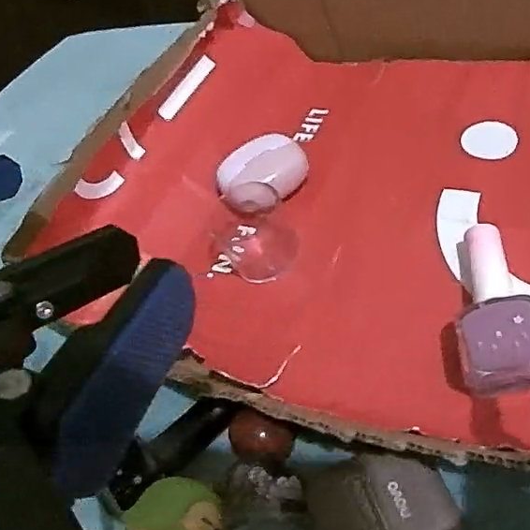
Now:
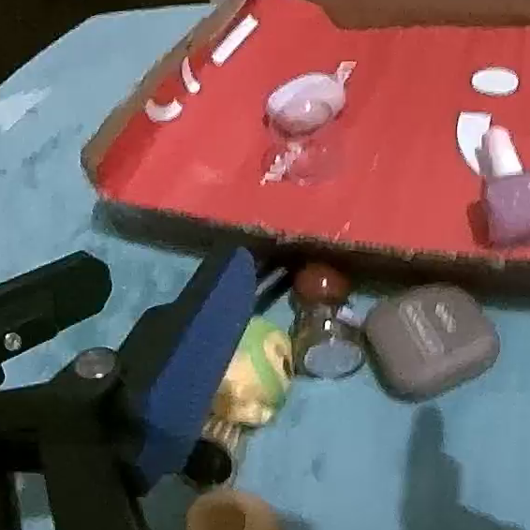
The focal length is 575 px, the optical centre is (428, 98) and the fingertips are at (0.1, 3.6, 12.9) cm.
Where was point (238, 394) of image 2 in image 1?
out of view
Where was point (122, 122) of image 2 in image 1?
[51, 206]
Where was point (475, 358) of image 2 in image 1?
out of view
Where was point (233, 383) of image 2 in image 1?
out of view
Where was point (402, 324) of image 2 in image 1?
[348, 501]
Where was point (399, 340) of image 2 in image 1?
[345, 520]
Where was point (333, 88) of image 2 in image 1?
[293, 155]
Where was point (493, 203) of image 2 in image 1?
[470, 343]
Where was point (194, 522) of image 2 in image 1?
out of view
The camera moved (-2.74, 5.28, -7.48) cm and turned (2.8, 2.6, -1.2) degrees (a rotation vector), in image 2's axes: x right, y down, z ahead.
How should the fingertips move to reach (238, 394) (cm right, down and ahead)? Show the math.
Same point in image 1: out of view, so can't triangulate
Estimated depth ≈ 19.1 cm
Right of the camera ≈ -7.3 cm
Down from the camera ≈ 11.4 cm
From the fingertips = (right, down, depth) - fingertips = (-7.3, 11.4, 19.1) - (0.1, 3.6, 12.9) = (-7.4, 7.8, 6.2) cm
Is that point where the fingertips would close? no
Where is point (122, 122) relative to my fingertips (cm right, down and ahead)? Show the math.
Same point in image 1: (51, 206)
Lens distortion: too large to triangulate
Estimated depth ≈ 31.5 cm
Right of the camera ≈ -18.6 cm
Down from the camera ≈ 1.4 cm
From the fingertips = (right, down, depth) - fingertips = (-18.6, 1.4, 31.5) - (0.1, 3.6, 12.9) = (-18.7, -2.2, 18.6) cm
Is that point where the fingertips would close? no
